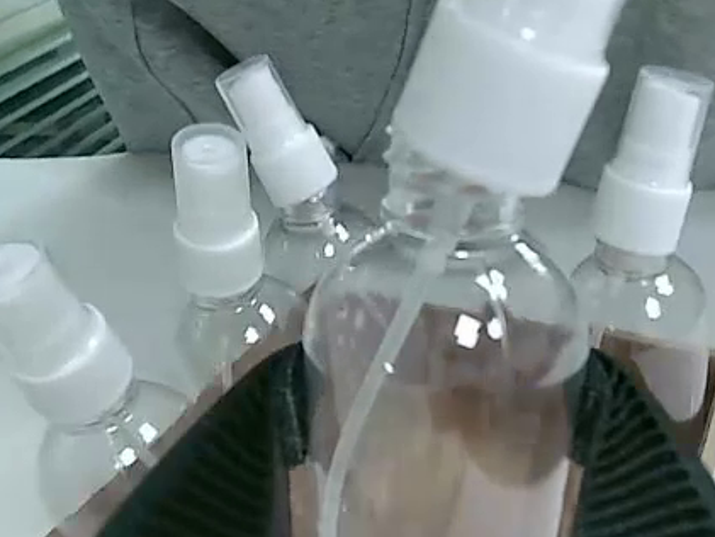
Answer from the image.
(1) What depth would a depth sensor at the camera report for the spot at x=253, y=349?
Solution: The distance between the lens and the spot at x=253, y=349 is 22.8 cm.
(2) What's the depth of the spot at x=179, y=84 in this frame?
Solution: In this image, the depth of the spot at x=179, y=84 is roughly 39.5 cm.
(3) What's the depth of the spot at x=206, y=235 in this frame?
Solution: The camera is separated from the spot at x=206, y=235 by 19.7 cm.
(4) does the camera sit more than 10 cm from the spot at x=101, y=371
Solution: yes
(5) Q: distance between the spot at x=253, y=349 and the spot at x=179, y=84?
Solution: Between the spot at x=253, y=349 and the spot at x=179, y=84, the distance is 21.0 cm.
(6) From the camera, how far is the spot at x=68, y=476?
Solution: In this image, the depth of the spot at x=68, y=476 is roughly 19.0 cm.
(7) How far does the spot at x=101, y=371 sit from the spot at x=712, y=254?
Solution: A straight line from the spot at x=712, y=254 to the spot at x=101, y=371 would be 29.8 cm long.
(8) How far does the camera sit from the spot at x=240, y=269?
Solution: From the lens, the spot at x=240, y=269 is about 20.9 cm away.
